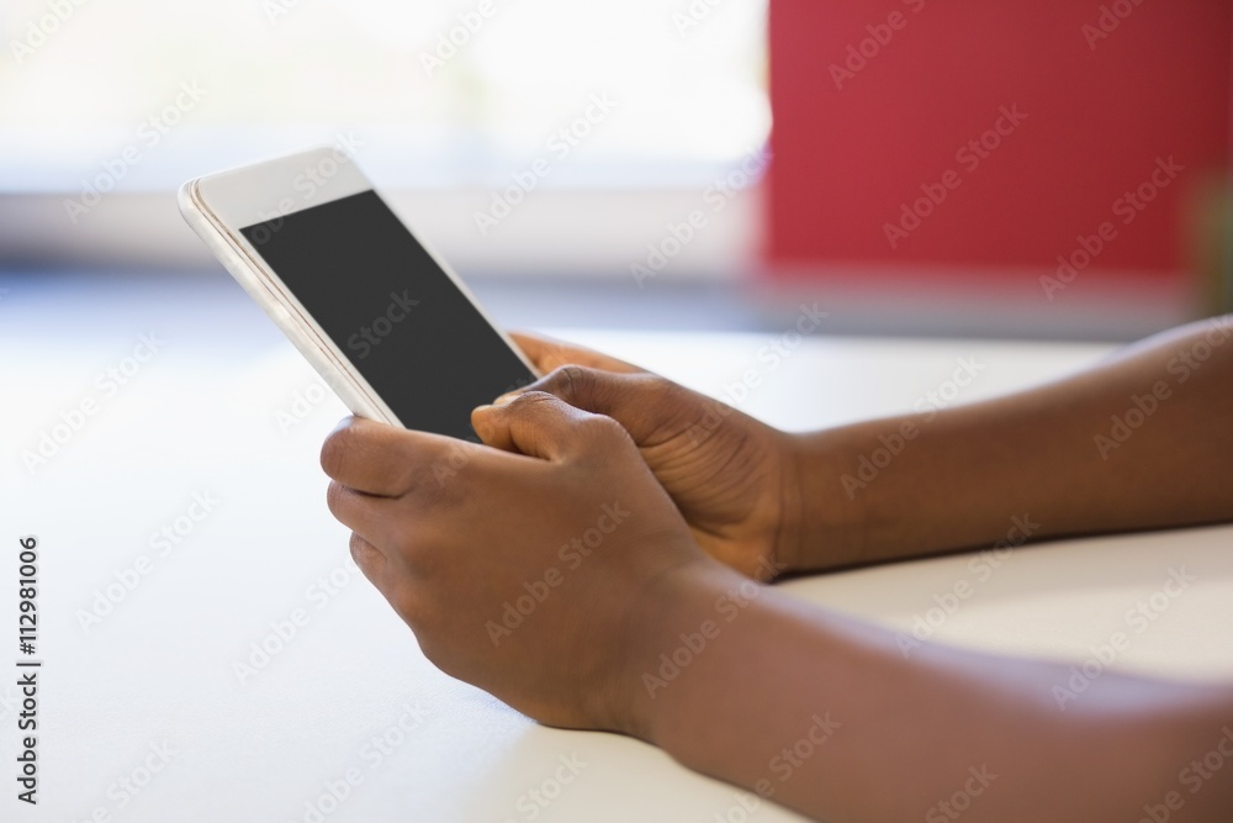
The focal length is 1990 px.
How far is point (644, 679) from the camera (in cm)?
50.2
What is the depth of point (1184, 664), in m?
0.521
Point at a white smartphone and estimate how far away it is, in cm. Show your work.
Position in the image: (356, 290)
Edges: (213, 174), (490, 401)
Size in the image = √((490 - 213)² + (401 - 174)²) = 358 px
True size ≈ 10.2 cm
Depth = focal length · true size / size in the image = 1990 · 10.2 / 358 = 56.7 cm
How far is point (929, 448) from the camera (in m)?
0.613
